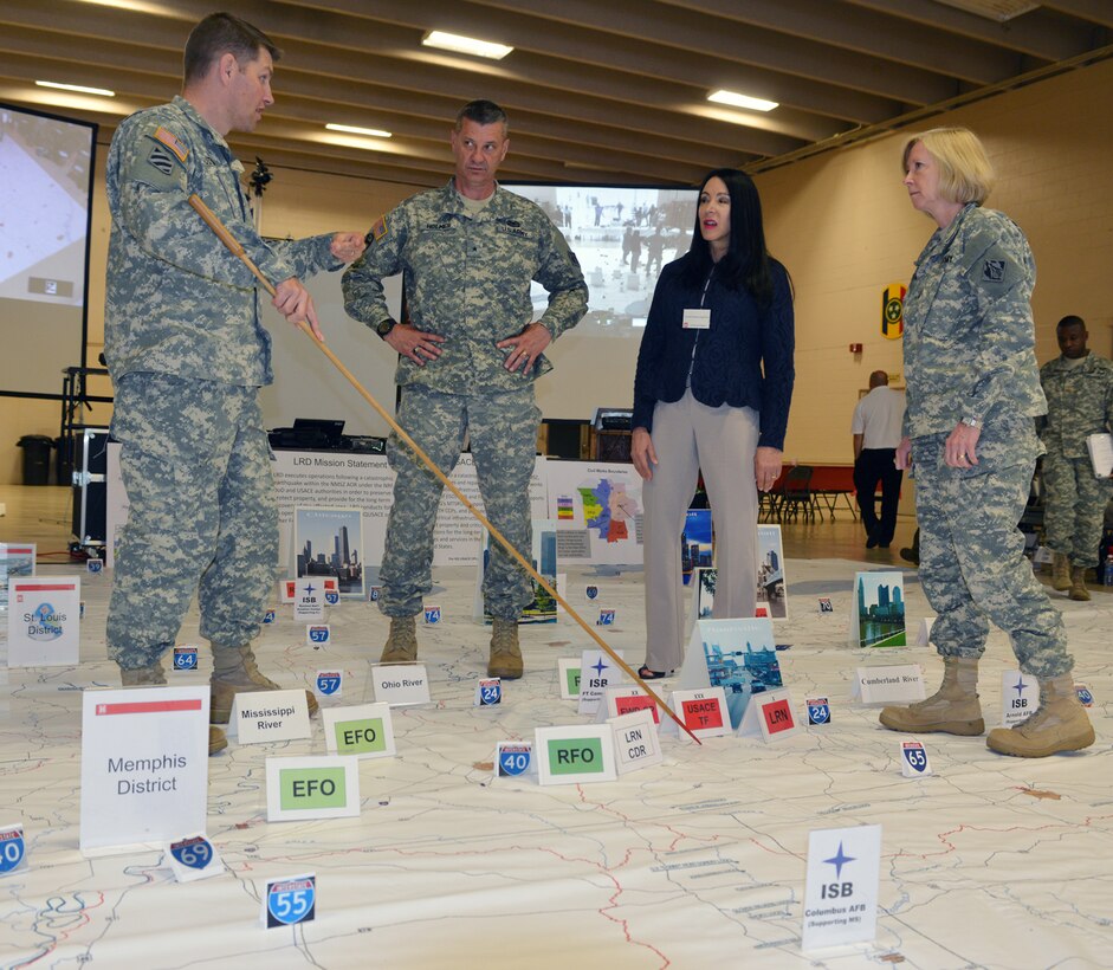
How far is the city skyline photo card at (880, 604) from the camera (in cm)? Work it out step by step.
Edges: (880, 570), (880, 647)
Actual size ≈ 28.0 cm
Apparent size = 647 − 570 = 77 px
Focal length ≈ 1040 px
Distance = focal length × actual size ÷ apparent size = 1040 × 28.0 ÷ 77 = 378.2 cm
